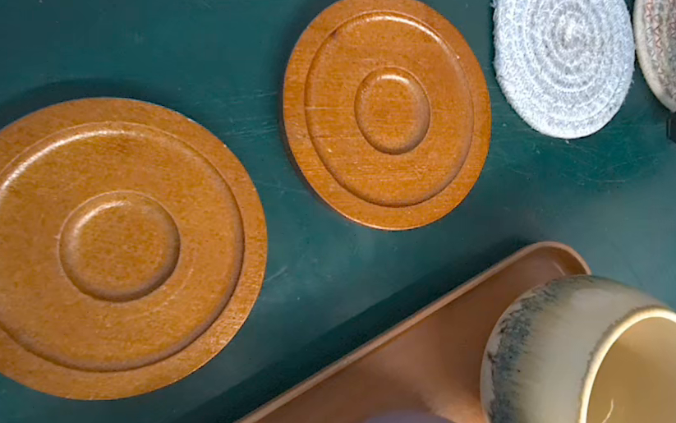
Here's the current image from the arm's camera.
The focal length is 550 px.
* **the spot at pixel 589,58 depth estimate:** 11.9in
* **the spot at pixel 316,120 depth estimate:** 10.2in
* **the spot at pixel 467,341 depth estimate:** 11.5in
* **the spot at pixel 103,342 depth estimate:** 9.5in
